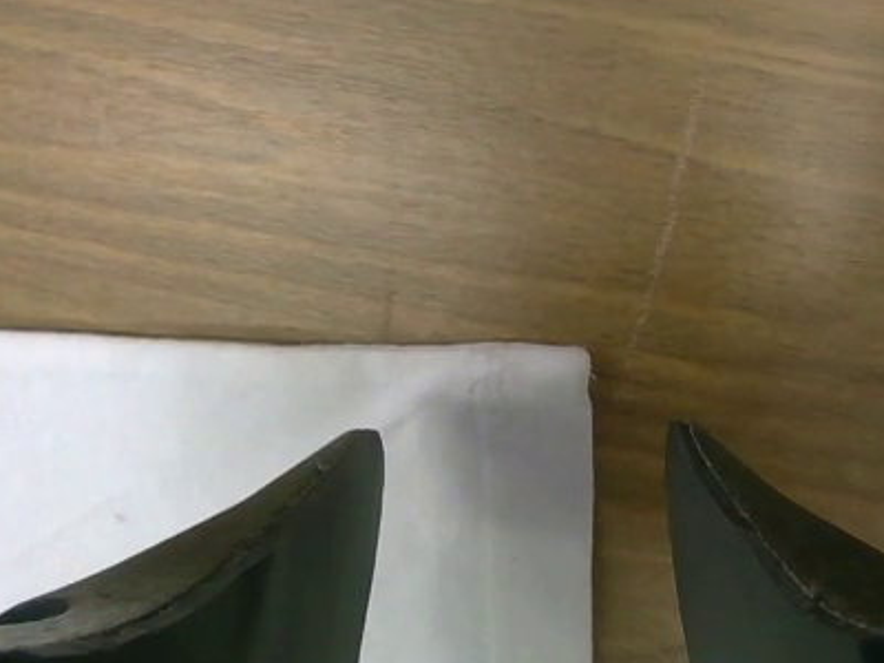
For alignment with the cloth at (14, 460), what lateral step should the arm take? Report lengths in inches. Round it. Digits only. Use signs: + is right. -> -4
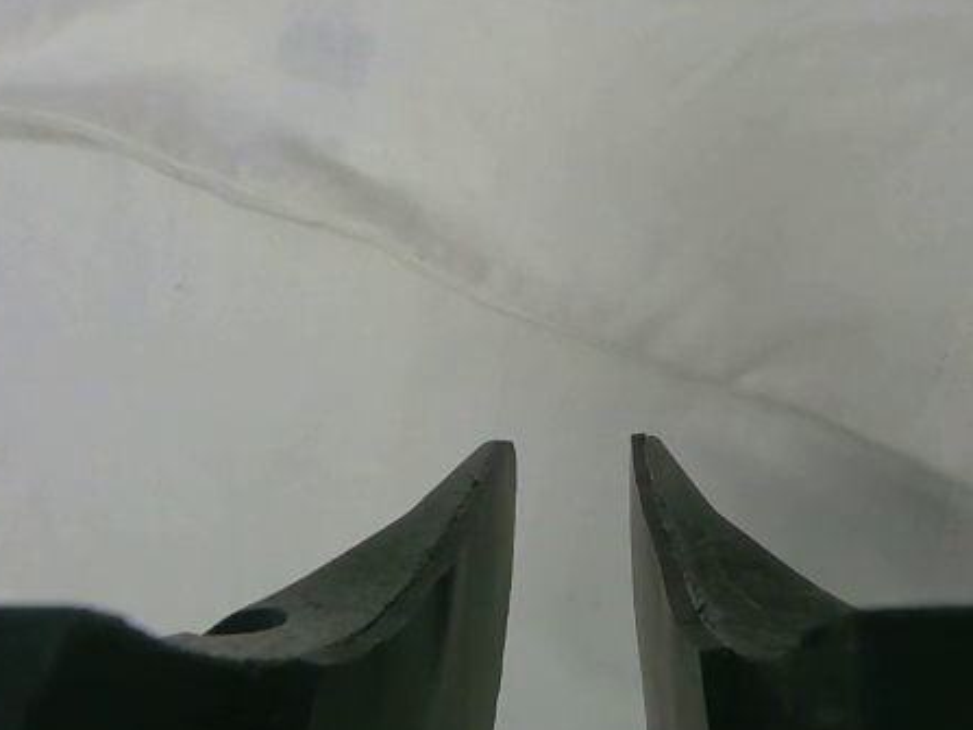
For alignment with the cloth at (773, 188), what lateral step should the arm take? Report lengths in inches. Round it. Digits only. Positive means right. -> +2
